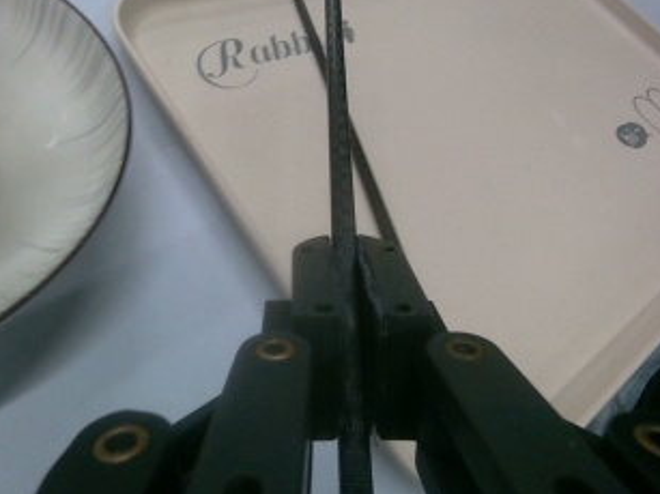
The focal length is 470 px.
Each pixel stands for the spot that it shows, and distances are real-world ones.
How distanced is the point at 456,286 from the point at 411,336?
13.2cm

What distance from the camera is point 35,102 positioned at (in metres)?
0.17

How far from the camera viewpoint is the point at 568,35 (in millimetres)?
344

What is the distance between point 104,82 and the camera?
0.542ft

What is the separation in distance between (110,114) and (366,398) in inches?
5.36

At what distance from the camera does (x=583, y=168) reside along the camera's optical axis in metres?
0.27

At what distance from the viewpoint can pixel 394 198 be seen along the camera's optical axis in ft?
0.71

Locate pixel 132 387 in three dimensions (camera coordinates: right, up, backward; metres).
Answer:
(-0.063, -0.045, -0.143)

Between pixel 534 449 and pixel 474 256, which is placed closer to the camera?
pixel 534 449

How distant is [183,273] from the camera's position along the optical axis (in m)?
0.17

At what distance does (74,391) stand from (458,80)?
0.25 metres

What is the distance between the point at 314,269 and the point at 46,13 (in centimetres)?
16.4

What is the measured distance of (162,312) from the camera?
6.22 inches

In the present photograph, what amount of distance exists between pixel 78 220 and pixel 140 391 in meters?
0.06

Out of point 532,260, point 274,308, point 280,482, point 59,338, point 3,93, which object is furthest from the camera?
point 532,260

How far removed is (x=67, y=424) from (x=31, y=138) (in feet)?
0.34

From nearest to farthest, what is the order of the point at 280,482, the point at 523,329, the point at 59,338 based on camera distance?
the point at 280,482, the point at 59,338, the point at 523,329

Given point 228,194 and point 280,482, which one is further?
point 228,194

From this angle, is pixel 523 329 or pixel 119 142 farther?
pixel 523 329

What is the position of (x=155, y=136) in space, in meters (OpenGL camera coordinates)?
(-0.073, 0.047, -0.192)

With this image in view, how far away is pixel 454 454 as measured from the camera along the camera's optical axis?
6.4cm

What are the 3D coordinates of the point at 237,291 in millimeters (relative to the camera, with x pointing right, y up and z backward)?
(-34, -16, -171)

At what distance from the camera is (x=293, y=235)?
188 mm
